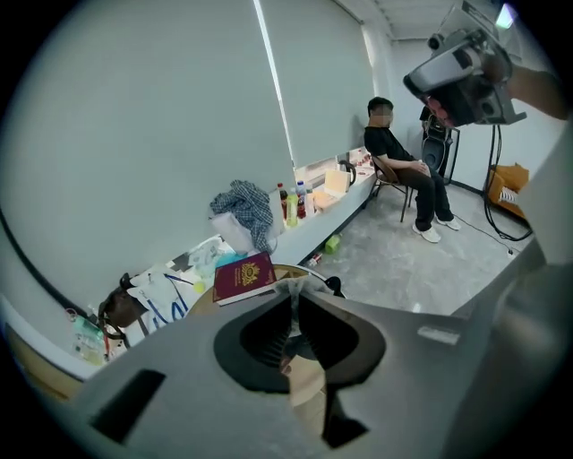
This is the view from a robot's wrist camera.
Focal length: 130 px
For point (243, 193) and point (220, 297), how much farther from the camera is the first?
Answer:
13.3cm
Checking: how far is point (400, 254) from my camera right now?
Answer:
92.0cm
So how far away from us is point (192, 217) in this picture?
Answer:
56.0cm
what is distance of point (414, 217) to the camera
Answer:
120.3cm
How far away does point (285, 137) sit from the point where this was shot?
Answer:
70.6cm
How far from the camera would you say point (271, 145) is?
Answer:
68.0cm
